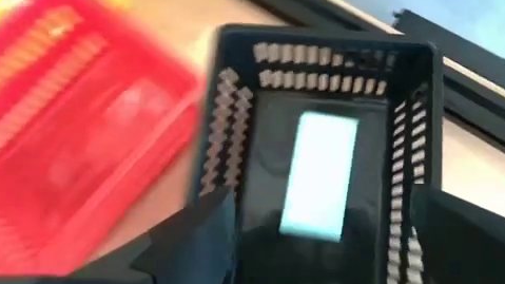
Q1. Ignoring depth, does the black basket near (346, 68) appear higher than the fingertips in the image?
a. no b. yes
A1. b.

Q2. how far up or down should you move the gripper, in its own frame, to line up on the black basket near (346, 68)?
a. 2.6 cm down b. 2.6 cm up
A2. b.

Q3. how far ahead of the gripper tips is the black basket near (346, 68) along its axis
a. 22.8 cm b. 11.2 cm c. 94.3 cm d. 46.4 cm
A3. b.

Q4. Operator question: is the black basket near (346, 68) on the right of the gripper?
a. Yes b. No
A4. a.

